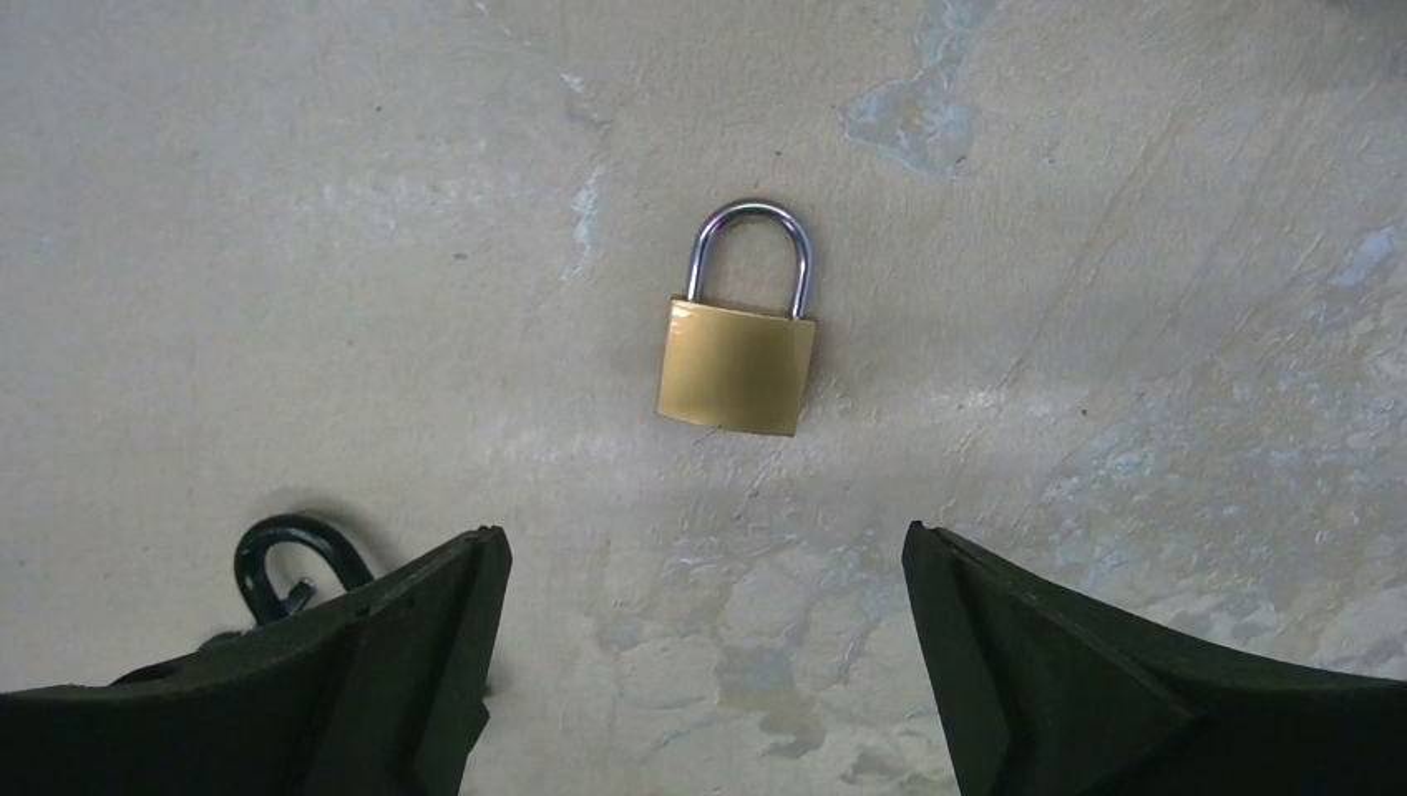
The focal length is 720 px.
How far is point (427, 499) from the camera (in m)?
0.213
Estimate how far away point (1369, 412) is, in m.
0.183
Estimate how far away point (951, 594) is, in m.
0.122
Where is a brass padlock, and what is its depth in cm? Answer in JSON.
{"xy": [739, 364], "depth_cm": 17.8}
